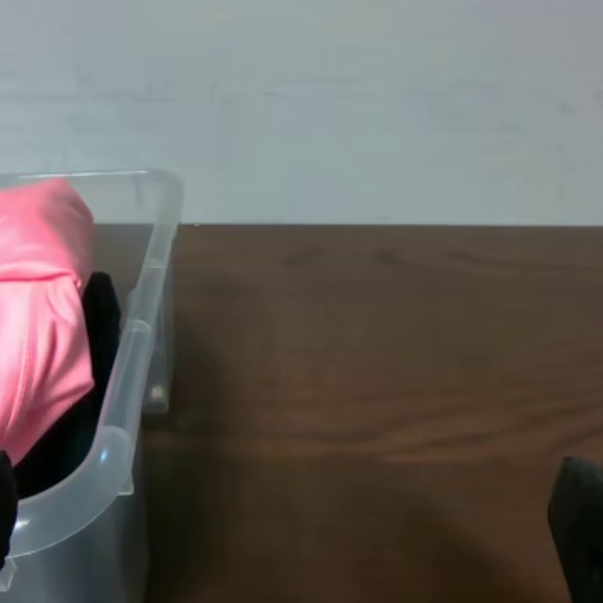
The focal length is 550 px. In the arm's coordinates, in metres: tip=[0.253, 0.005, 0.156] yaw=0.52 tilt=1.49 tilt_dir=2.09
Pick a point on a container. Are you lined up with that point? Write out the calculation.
Container: pixel (76, 561)
Where the gripper would land if lowered vertically: below the image
Offset right in the image ≈ -0.070 m
Offset up in the image ≈ 0.043 m
Image right, in the arm's axes = (cos(yaw), sin(yaw)) = (cos(0.52), sin(0.52)) = (0.868, 0.497)
Image up, in the arm's axes = (-sin(yaw), cos(yaw)) = (-0.497, 0.868)
Move = offset right * image right + offset up * image up = -0.070 * (0.868, 0.497) + 0.043 * (-0.497, 0.868) = (-0.082, 0.003) m
Target = tip + move = (0.253, 0.005) + (-0.082, 0.003) = (0.171, 0.008) m
Distance to move = sqrt((-0.082)^2 + 0.003^2) = 0.082 m
Lined up (within 0.02 m)? 0.082 >= 0.02, so no
